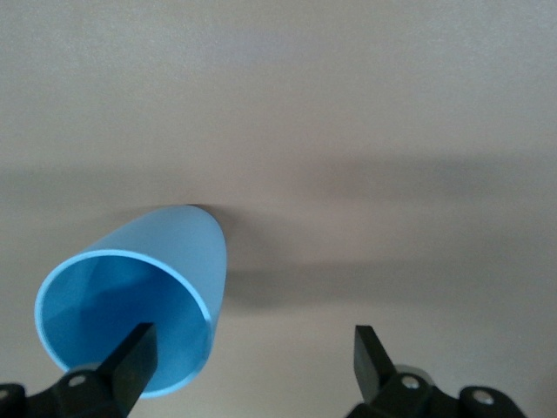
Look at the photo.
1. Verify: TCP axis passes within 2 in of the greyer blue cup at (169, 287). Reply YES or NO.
NO.
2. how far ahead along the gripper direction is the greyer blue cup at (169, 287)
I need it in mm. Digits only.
65
